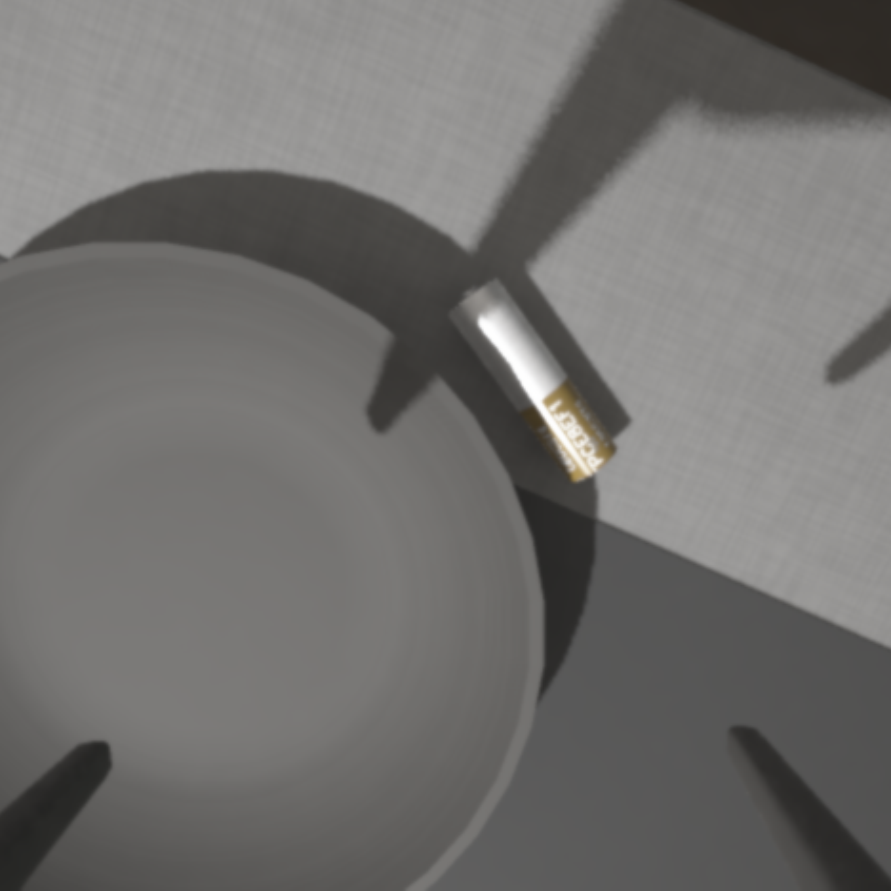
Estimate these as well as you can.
Figure out whether the battery lies left or right of the hand.
A: right B: left
Answer: A
Relative move from jaws to the spot at pixel <714, 819>?
A: right 0.07 m, then up 0.07 m, then forward 0.08 m B: left 0.07 m, then down 0.07 m, then forward 0.08 m C: right 0.07 m, then down 0.07 m, then forward 0.08 m D: left 0.07 m, then up 0.07 m, then forward 0.08 m
Answer: C
Would moving the gripper 0.036 m in its pointing direction leave it still before the bowl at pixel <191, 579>?
A: No B: Yes
Answer: B
As viewed from the wrist camera, by how much is the spot at pixel <442, 802> above or below the gripper's line?
A: up 0.05 m B: down 0.05 m
Answer: B
